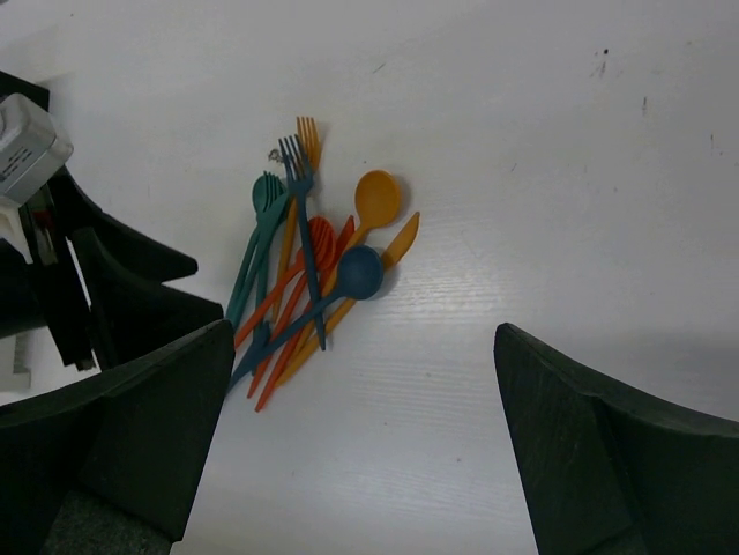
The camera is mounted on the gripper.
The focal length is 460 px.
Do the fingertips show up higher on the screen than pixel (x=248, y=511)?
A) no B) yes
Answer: B) yes
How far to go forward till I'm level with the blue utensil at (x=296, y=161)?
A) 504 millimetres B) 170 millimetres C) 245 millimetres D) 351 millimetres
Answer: C) 245 millimetres
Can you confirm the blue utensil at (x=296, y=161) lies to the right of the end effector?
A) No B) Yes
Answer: A) No
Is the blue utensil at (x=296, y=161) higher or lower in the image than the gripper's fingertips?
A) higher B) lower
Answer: A) higher
